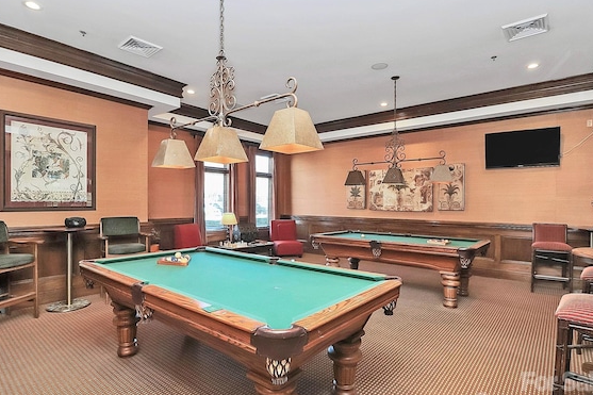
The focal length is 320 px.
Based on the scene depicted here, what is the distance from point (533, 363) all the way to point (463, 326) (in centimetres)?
85

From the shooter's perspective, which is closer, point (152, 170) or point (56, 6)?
point (56, 6)

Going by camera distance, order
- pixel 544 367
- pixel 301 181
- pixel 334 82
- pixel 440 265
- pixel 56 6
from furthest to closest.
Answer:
pixel 301 181 > pixel 334 82 > pixel 440 265 > pixel 56 6 > pixel 544 367

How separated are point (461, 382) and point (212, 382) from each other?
184 cm

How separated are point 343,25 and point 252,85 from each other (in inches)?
83.0

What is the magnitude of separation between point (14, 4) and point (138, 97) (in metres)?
1.74

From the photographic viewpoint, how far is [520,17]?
333cm

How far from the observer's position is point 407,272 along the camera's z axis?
243 inches

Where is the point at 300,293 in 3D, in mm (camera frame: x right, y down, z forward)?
(25, 604, 2022)

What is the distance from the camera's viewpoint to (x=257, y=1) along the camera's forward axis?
9.95ft

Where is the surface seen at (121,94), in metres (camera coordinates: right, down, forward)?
(-2.48, -1.46, 4.60)

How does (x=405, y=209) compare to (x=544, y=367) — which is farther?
(x=405, y=209)

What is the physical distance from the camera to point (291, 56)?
419cm

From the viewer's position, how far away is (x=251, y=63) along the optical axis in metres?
4.36

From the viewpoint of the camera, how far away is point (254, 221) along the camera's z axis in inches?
307

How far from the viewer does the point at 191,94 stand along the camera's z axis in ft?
18.4

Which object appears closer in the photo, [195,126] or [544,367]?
[544,367]

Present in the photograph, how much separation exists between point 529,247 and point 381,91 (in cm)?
366

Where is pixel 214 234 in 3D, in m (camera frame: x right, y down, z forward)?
(-1.81, 0.83, 7.08)

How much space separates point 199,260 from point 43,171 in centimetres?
272

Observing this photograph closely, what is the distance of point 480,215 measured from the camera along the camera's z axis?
19.9ft

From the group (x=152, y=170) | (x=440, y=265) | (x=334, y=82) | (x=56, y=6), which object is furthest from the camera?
(x=152, y=170)

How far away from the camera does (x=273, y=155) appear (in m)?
8.49
